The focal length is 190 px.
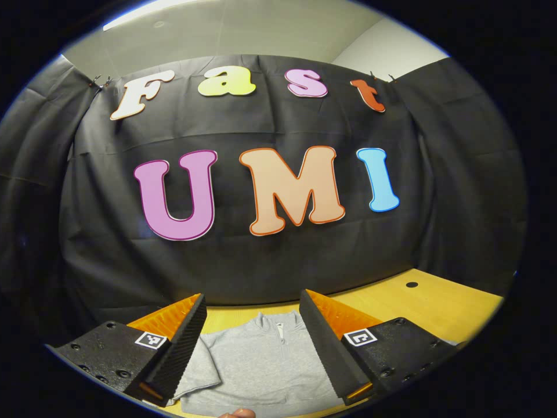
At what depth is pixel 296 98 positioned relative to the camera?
63.5cm

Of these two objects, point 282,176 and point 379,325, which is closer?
point 379,325

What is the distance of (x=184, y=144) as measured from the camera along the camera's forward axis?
54.2 centimetres

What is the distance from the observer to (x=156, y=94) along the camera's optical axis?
52.2 cm

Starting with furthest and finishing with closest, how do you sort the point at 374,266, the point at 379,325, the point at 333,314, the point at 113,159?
1. the point at 374,266
2. the point at 113,159
3. the point at 333,314
4. the point at 379,325

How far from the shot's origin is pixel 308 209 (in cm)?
62.0

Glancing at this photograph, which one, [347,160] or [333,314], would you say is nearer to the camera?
[333,314]

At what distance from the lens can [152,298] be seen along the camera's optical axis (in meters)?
0.517

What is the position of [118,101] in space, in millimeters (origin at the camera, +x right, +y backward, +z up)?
(-720, -472, 597)

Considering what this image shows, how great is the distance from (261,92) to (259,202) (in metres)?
0.512

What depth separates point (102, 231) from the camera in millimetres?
447

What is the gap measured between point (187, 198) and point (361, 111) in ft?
2.790

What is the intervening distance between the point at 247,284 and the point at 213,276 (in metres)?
0.123

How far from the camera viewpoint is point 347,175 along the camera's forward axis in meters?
0.656

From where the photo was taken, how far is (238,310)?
56.5 cm

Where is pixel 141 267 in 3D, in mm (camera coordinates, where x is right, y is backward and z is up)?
(-489, -507, -244)

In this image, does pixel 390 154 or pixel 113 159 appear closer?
pixel 113 159

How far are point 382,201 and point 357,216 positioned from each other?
148 millimetres

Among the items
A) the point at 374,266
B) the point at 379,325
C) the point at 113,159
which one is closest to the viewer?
the point at 379,325

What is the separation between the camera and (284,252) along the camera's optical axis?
23.64 inches

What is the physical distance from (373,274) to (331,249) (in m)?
0.270

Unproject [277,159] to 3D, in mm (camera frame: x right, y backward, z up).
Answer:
(-2, -600, 188)

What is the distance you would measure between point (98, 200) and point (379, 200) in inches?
43.45
